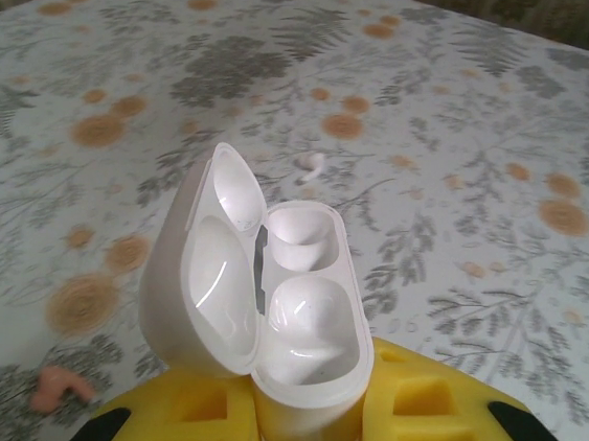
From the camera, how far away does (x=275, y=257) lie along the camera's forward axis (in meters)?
0.094

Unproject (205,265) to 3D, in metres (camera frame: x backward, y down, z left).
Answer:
(-0.069, 0.008, 0.015)

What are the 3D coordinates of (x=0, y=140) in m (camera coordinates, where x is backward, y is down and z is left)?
(-0.343, -0.068, 0.248)

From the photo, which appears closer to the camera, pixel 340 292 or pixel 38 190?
pixel 340 292

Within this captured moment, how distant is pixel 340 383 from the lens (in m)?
0.064

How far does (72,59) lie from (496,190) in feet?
1.457

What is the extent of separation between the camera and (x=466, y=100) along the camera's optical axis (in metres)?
0.428

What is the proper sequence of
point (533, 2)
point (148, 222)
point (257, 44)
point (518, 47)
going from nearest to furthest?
point (148, 222)
point (257, 44)
point (518, 47)
point (533, 2)

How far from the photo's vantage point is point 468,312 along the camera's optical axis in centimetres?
26.4

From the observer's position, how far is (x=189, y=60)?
1.463 ft

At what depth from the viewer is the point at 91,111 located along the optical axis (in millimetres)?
376

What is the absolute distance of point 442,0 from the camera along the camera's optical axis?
2.062 feet

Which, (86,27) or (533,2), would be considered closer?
(86,27)

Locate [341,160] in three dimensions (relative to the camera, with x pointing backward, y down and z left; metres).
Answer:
(-0.354, -0.052, -0.041)

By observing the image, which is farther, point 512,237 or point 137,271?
point 512,237

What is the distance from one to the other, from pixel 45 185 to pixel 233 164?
0.921 feet

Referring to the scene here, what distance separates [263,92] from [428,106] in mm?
172

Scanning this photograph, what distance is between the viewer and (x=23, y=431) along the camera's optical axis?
0.678 feet

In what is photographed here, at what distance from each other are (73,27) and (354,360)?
0.550 m

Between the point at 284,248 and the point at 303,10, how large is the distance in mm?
537

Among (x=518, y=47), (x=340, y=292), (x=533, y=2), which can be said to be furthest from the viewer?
(x=533, y=2)

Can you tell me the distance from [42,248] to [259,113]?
0.216 meters

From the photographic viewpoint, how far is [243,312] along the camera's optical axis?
0.233 feet
